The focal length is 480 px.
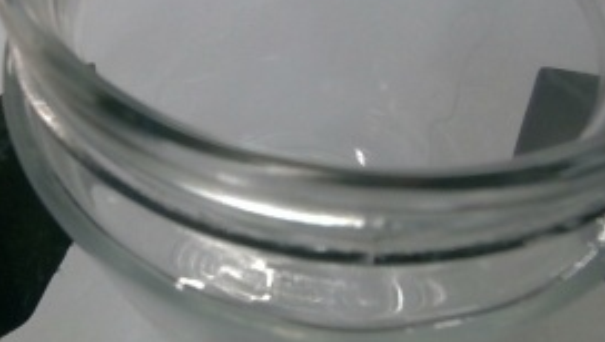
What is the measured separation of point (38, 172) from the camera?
0.247 feet

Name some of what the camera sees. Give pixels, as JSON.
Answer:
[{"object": "clear round glass jar", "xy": [368, 123]}]

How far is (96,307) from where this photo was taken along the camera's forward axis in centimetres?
18.6

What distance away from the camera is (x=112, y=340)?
0.595 feet

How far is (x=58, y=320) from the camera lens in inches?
7.19

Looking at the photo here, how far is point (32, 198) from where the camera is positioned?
3.06 inches

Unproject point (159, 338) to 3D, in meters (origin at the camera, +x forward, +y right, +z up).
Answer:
(0.183, -0.054, -0.062)

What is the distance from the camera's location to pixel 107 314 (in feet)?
0.609

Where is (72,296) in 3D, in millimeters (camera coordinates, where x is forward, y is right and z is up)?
(187, -90, -49)

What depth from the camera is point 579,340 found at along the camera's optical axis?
0.190m

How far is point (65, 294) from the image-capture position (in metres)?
0.187
